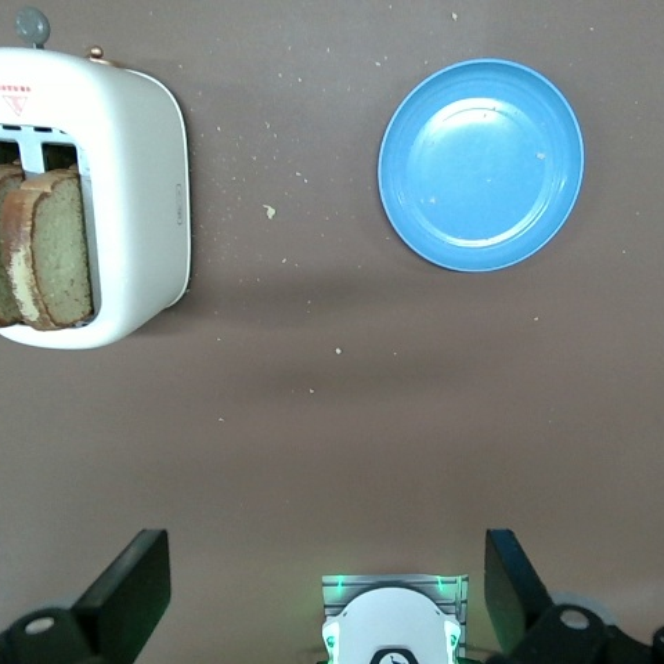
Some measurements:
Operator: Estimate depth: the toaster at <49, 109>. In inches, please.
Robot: Roughly 14.6 inches from the viewpoint.
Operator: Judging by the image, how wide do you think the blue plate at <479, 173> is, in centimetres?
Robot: About 19.7 centimetres across.
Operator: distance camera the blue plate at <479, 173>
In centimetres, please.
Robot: I'd say 53.4 centimetres.
